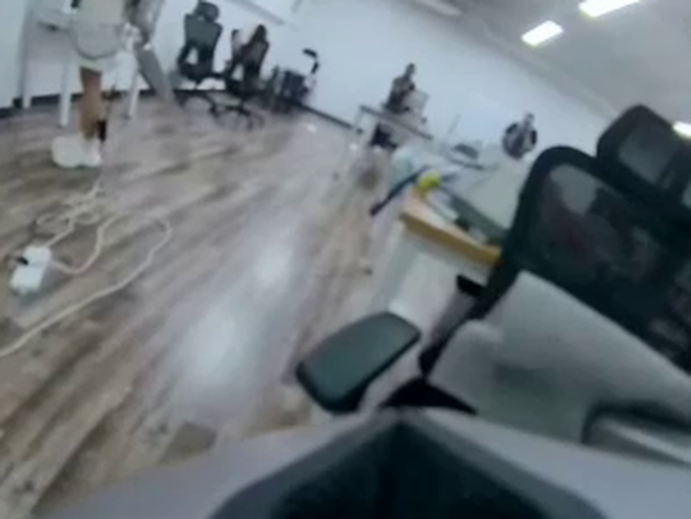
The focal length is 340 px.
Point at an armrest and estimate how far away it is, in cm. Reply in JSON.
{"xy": [359, 361], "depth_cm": 42.7}
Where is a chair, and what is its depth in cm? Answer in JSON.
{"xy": [641, 253], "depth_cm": 55.3}
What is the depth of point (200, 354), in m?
1.021
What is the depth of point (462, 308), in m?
1.641
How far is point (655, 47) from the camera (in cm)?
361.0
